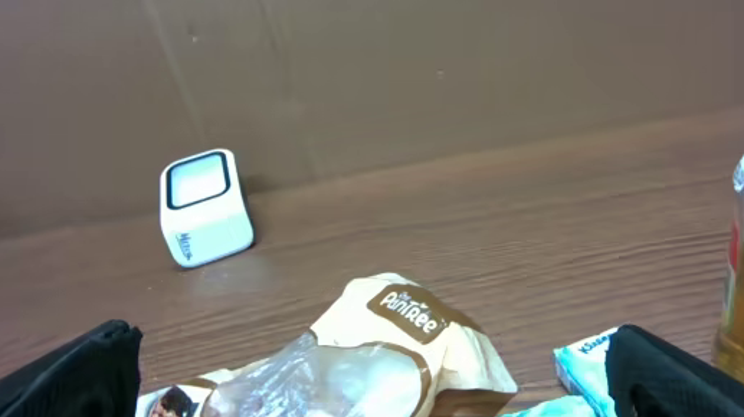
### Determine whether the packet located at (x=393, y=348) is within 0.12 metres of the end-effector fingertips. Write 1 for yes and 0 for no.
0

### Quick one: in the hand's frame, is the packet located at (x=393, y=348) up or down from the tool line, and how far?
down 0.154 metres

